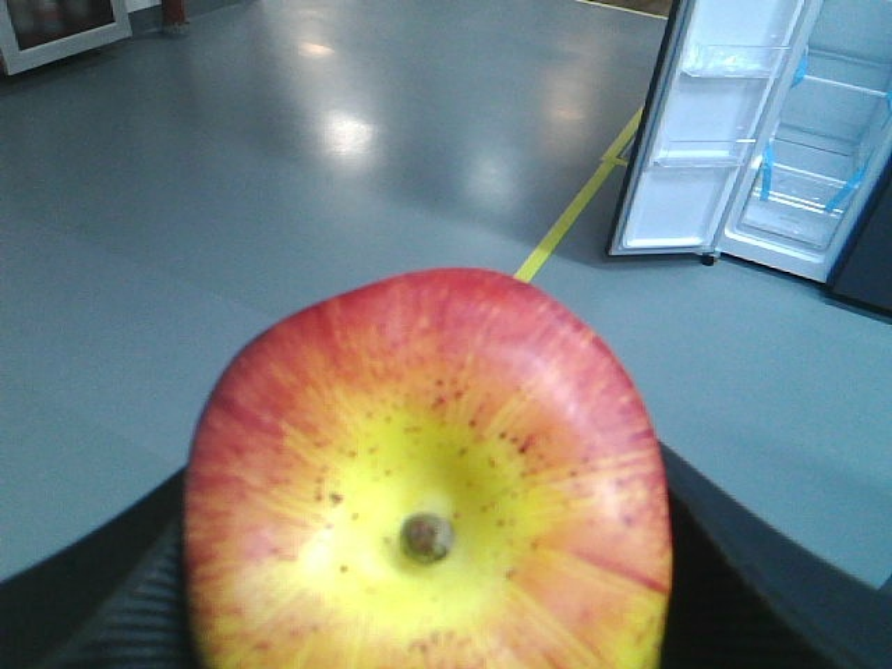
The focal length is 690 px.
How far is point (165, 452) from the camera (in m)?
1.56
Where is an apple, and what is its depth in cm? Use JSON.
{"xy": [425, 477], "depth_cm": 9.0}
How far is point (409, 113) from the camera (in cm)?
318.8
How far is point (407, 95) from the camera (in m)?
3.35
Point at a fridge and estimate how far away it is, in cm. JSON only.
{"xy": [763, 147], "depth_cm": 210.7}
